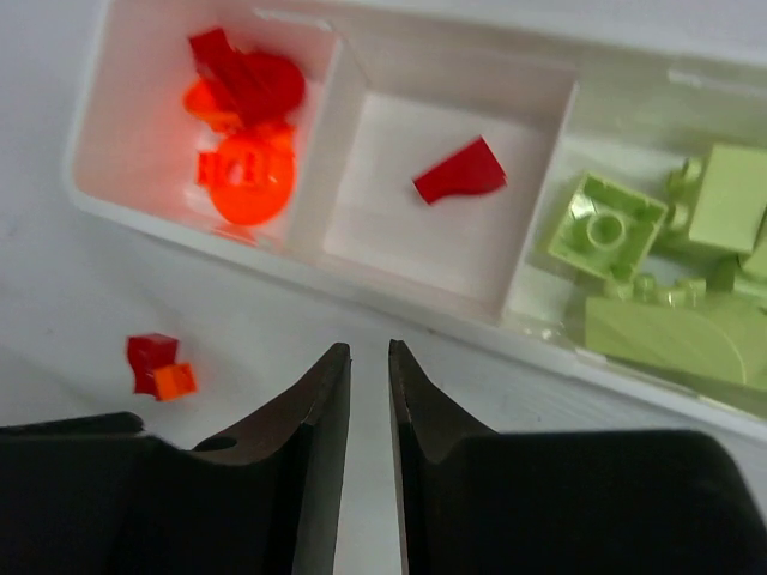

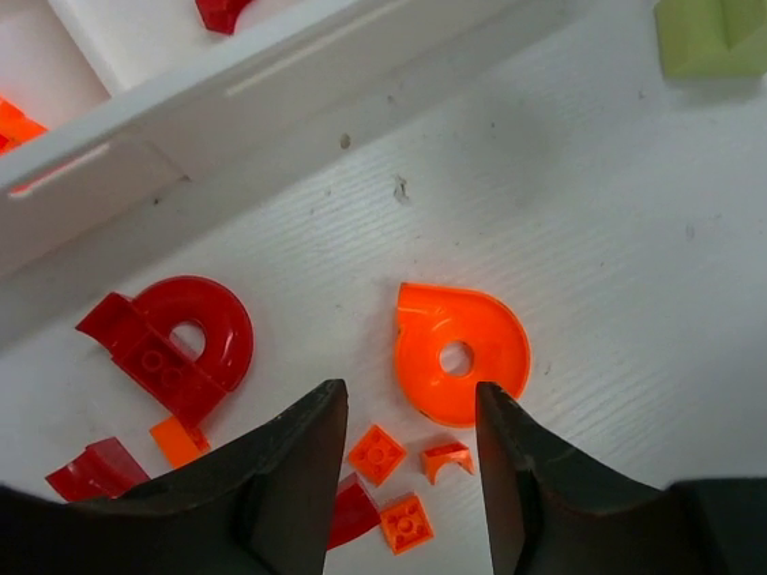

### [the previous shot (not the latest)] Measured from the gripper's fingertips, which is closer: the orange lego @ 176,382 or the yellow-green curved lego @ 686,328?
The yellow-green curved lego

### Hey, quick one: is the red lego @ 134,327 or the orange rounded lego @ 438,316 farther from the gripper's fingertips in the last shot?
The red lego

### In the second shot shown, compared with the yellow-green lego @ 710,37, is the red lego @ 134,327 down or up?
Down

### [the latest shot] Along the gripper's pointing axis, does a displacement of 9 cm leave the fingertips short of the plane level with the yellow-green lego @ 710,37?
Yes

